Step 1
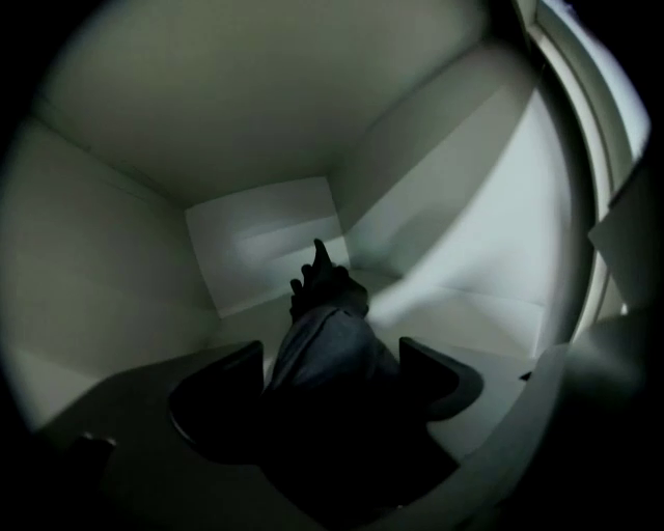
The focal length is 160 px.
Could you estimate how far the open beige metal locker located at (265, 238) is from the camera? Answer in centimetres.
28.6 cm
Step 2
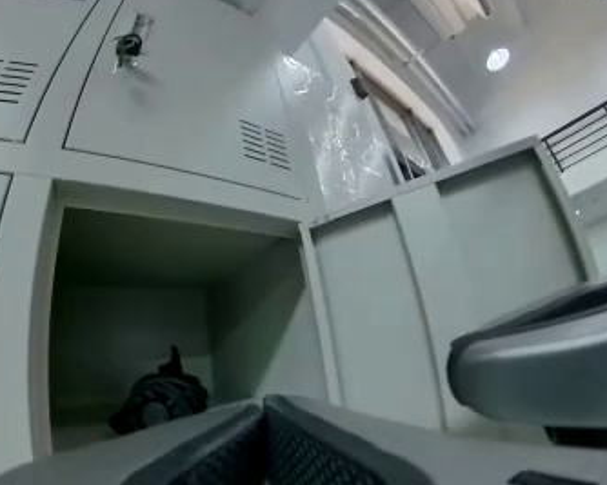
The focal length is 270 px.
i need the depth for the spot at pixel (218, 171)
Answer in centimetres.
25.4 cm
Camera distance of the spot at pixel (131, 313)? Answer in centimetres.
46.6 cm
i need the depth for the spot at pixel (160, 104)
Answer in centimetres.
23.8 cm
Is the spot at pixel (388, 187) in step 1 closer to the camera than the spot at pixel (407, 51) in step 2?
yes
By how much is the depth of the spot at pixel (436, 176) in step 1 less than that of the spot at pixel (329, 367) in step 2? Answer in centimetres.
11.1 cm
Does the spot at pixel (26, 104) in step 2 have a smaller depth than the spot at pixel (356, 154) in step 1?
yes
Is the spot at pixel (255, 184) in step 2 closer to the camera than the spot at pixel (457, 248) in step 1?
no
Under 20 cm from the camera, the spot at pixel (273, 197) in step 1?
no
